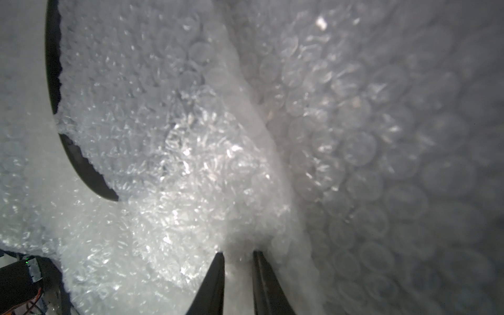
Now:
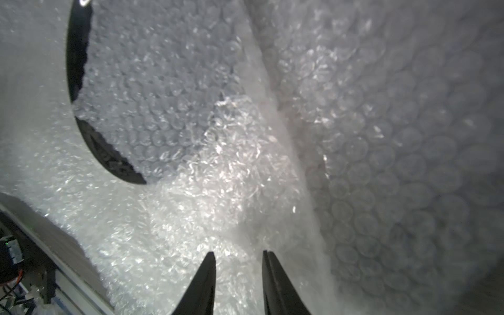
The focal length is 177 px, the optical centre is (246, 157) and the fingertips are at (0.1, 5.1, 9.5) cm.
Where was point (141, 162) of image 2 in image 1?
[111, 177]
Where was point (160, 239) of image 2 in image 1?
[143, 261]
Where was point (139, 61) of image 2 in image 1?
[103, 62]
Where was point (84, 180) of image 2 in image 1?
[71, 196]
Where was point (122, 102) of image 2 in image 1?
[91, 110]
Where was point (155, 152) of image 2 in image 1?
[123, 164]
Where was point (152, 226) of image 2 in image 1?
[134, 246]
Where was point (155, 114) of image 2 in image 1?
[120, 121]
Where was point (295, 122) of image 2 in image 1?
[280, 117]
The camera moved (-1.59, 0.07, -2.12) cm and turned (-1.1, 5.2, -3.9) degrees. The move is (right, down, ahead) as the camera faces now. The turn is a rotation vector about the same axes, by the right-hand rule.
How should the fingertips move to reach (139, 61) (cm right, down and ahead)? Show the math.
Match in image 1: (103, 62)
Lens distortion: small
Corrected for the turn = (103, 62) rotated by (1.1, -5.2, 3.9) degrees = (80, 38)
Parallax in x = 80 - 139 = -59 px
Pixels from centre = 80 - 246 = -166 px
Depth = (focal length × move right - pixels from centre × move ahead) / parallax = (177 × (-1.59) - (-166) × (-2.12)) / (-59) = (-281.43 - 351.92) / (-59) = -633.35 / (-59) = 10.7 cm
Right of the camera ≈ -6.5 cm
Down from the camera ≈ -5.5 cm
Offset = (right, down, depth) - fingertips = (-6.5, -5.5, 10.7) - (0.1, 5.1, 9.5) = (-6.6, -10.6, 1.2) cm
Would closing now pinch that exact spot? no
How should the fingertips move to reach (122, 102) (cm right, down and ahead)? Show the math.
Match in image 1: (91, 110)
Lens distortion: small
Corrected for the turn = (91, 110) rotated by (1.1, -5.2, 3.9) degrees = (63, 90)
Parallax in x = 63 - 122 = -59 px
Pixels from centre = 63 - 246 = -183 px
Depth = (focal length × move right - pixels from centre × move ahead) / parallax = (177 × (-1.59) - (-183) × (-2.12)) / (-59) = (-281.43 - 387.96) / (-59) = -669.39 / (-59) = 11.3 cm
Right of the camera ≈ -7.9 cm
Down from the camera ≈ -3.3 cm
Offset = (right, down, depth) - fingertips = (-7.9, -3.3, 11.3) - (0.1, 5.1, 9.5) = (-8.0, -8.4, 1.8) cm
Would closing now pinch that exact spot? no
